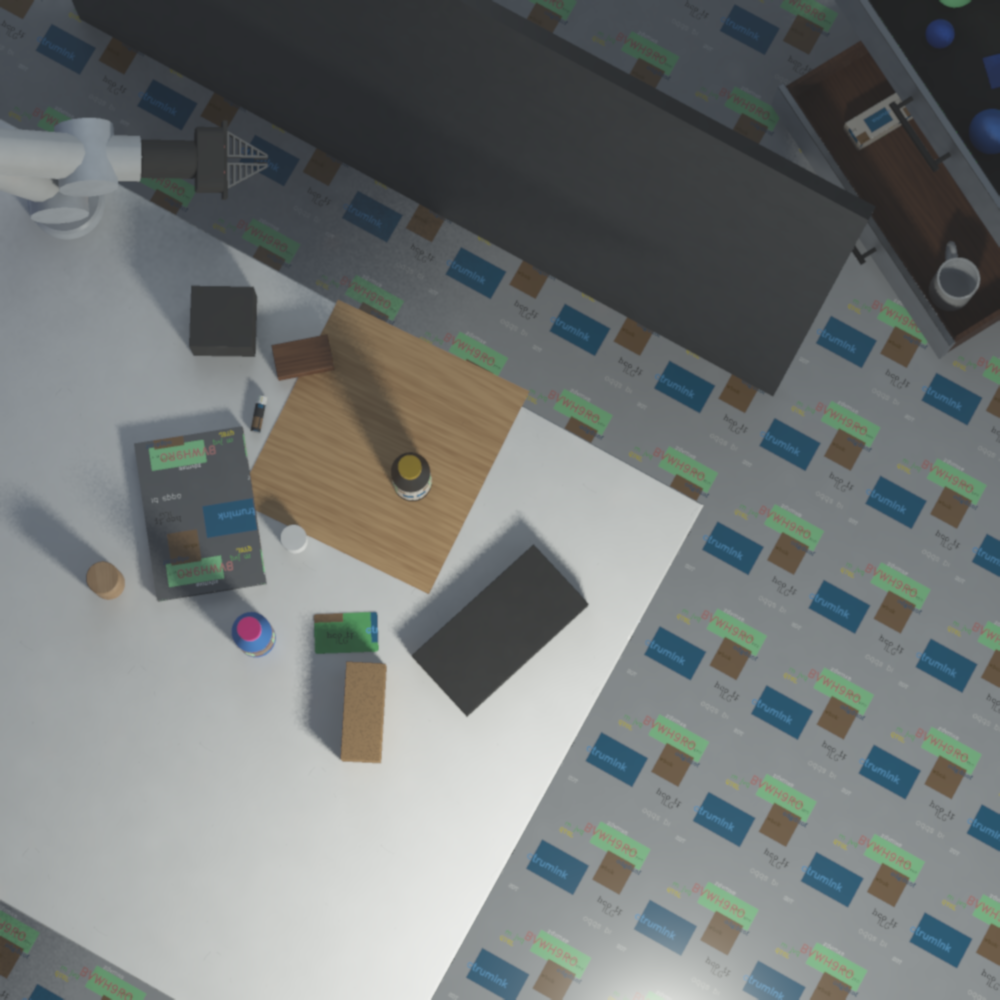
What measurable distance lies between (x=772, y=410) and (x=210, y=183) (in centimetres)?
125.7

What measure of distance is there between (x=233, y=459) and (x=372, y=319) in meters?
0.27

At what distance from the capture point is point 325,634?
3712 mm

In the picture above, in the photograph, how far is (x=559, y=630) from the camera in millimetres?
3685

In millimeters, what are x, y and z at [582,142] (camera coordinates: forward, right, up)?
(3775, 112, 487)

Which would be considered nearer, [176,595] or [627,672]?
[176,595]

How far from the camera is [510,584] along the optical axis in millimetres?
3694

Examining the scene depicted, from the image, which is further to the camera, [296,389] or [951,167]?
[951,167]

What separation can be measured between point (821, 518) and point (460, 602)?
1.01m

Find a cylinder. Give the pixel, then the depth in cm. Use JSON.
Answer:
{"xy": [105, 580], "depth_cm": 365.8}

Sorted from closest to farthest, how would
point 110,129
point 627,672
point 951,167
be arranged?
point 110,129 → point 951,167 → point 627,672

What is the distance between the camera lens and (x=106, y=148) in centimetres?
362.8

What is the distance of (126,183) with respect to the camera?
4.62 meters

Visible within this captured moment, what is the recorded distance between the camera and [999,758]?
4481mm

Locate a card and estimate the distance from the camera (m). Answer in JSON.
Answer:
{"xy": [346, 632], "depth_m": 3.713}

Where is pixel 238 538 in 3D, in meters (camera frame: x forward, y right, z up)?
(3.716, -0.351, -0.052)

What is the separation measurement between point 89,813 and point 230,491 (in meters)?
0.47

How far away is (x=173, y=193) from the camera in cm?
461.8

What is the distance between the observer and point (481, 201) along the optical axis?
14.362 ft
